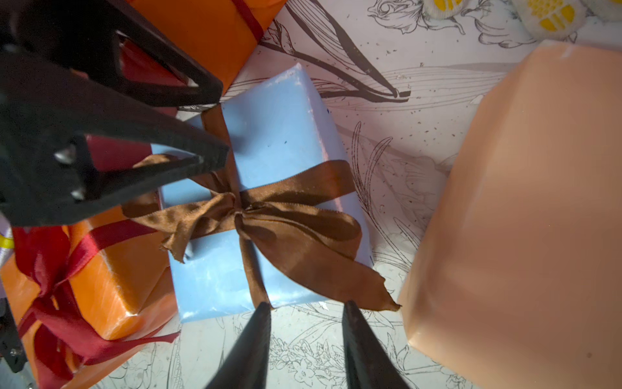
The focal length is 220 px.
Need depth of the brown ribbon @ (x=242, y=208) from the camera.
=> 133 millimeters
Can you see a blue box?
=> yes
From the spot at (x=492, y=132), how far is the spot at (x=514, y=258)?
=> 63 millimeters
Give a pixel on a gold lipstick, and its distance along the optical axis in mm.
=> not in this picture
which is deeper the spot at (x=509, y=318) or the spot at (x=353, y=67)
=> the spot at (x=353, y=67)
